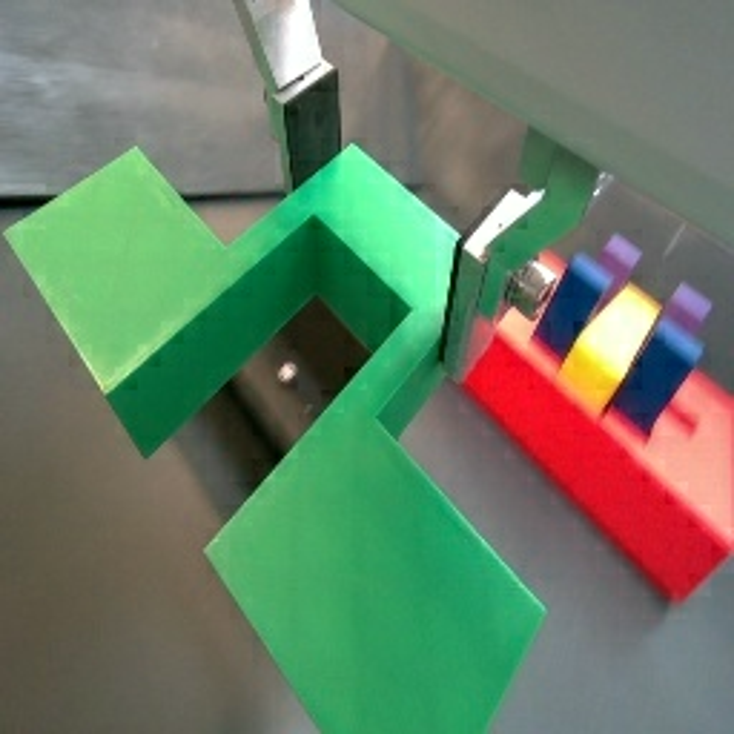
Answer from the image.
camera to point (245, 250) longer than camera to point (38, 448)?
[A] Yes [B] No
[B] No

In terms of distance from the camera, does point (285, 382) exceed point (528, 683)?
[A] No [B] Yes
[B] Yes

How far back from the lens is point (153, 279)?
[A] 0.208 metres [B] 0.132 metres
[B] 0.132 metres

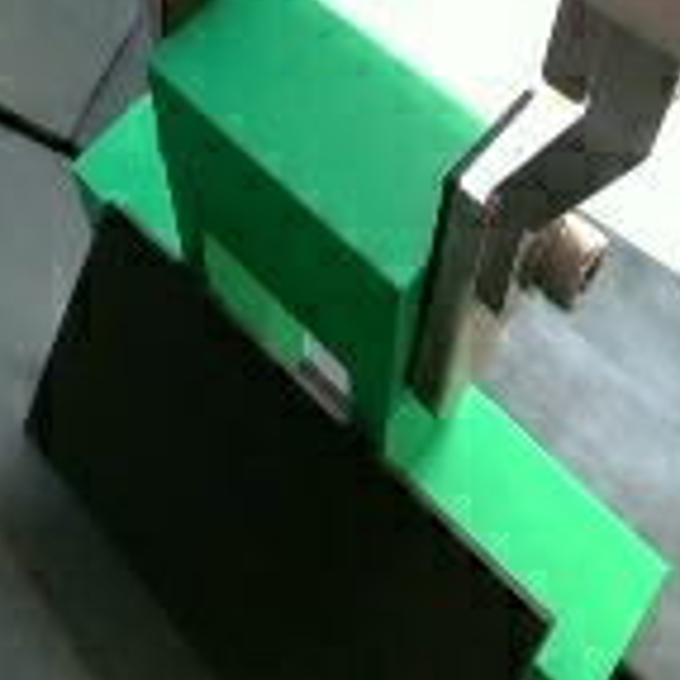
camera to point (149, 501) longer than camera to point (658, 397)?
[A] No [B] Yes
[A] No

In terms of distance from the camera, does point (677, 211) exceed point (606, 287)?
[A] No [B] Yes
[B] Yes

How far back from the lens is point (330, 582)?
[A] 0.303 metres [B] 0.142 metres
[B] 0.142 metres

